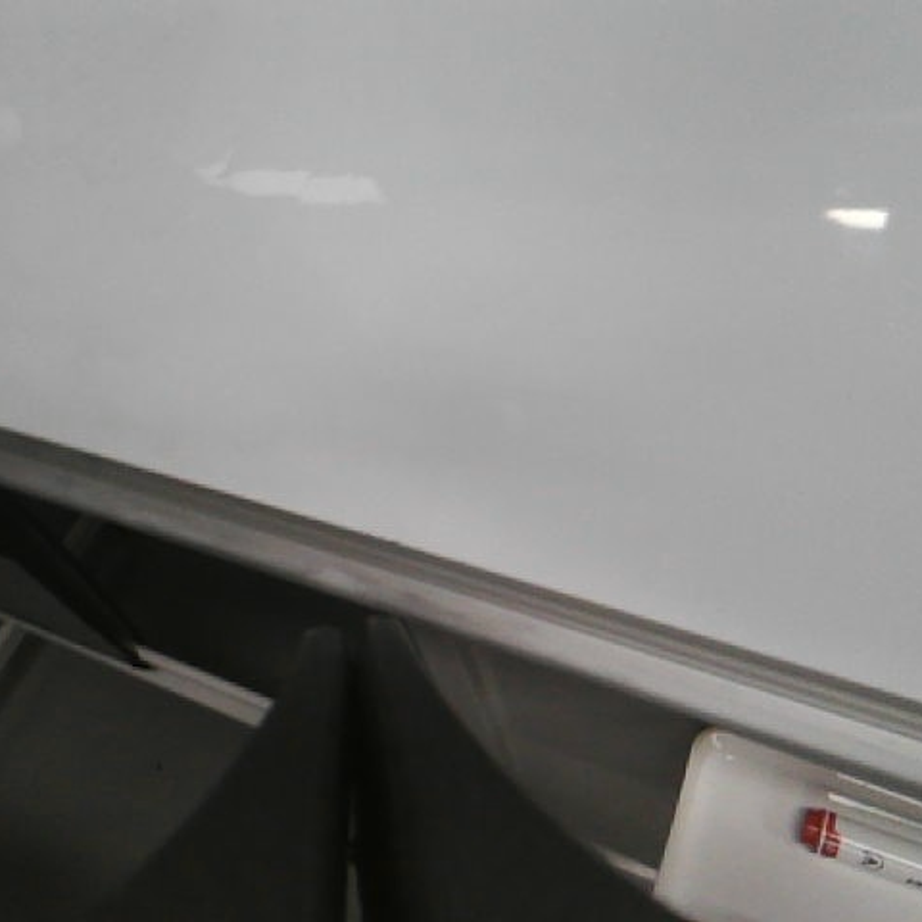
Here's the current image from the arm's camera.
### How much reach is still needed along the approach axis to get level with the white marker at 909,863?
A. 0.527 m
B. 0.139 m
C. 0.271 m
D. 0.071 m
B

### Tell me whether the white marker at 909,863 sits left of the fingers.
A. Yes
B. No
B

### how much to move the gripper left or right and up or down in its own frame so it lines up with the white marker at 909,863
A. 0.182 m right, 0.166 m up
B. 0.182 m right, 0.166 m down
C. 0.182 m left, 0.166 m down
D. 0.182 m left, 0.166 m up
B

